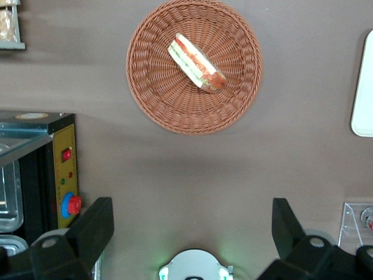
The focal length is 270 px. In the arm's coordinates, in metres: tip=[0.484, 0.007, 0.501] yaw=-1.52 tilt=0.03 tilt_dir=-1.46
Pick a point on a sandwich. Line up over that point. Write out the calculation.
Sandwich: pixel (197, 65)
Where the gripper would land: (202, 103)
Error right in the image ≈ -0.009 m
Error up in the image ≈ 0.089 m
Image right, in the arm's axes = (cos(yaw), sin(yaw)) = (cos(-1.52), sin(-1.52)) = (0.051, -0.999)
Image up, in the arm's axes = (-sin(yaw), cos(yaw)) = (0.999, 0.051)
Move = error right × image right + error up × image up = -0.009 × (0.051, -0.999) + 0.089 × (0.999, 0.051) = (0.088, 0.014) m
Target = tip + move = (0.484, 0.007) + (0.088, 0.014) = (0.572, 0.021) m
Distance to move = √(0.088² + 0.014²) = 0.089 m
Lined up to begin with (within 0.02 m)? 0.089 ≥ 0.02, so no
